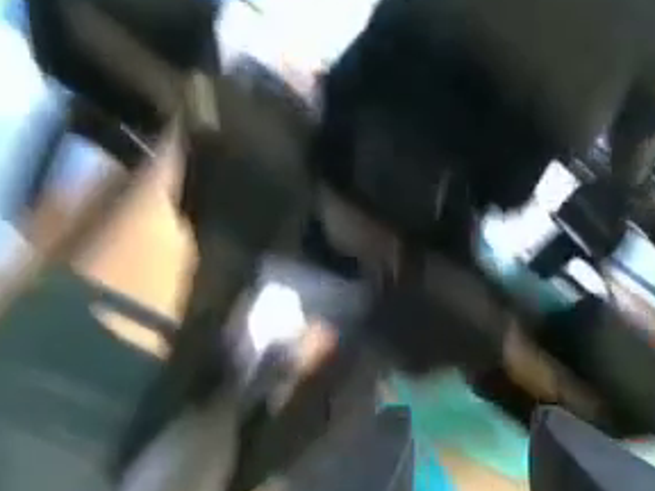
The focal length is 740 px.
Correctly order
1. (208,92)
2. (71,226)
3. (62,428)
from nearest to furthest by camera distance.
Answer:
(208,92)
(62,428)
(71,226)

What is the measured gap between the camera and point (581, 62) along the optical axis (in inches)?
5.90

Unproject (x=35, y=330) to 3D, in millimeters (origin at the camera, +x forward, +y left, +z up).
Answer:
(437, 166, -50)

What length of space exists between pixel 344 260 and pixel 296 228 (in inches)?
0.59

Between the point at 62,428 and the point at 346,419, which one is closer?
the point at 346,419

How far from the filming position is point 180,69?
182 millimetres

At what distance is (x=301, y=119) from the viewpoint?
173mm

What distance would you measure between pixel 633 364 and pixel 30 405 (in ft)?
1.12

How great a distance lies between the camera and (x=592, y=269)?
0.70m

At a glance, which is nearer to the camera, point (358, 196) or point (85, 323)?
point (358, 196)

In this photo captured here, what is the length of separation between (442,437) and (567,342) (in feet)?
1.29

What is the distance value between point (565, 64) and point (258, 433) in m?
0.11

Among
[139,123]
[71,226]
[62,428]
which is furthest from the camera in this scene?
[71,226]

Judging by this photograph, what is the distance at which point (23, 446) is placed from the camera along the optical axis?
0.41 metres

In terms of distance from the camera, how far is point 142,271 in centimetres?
52.2

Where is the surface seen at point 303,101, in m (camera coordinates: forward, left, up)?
(0.174, 0.005, 0.033)

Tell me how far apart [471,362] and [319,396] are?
39 millimetres

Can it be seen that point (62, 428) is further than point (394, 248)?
Yes

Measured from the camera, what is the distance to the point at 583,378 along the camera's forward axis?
7.57 inches

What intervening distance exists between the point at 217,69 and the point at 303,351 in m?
0.07

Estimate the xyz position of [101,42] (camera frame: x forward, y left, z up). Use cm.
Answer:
(17.6, 5.1, 4.6)

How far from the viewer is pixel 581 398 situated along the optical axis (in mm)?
195

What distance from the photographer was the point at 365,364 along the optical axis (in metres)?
0.18
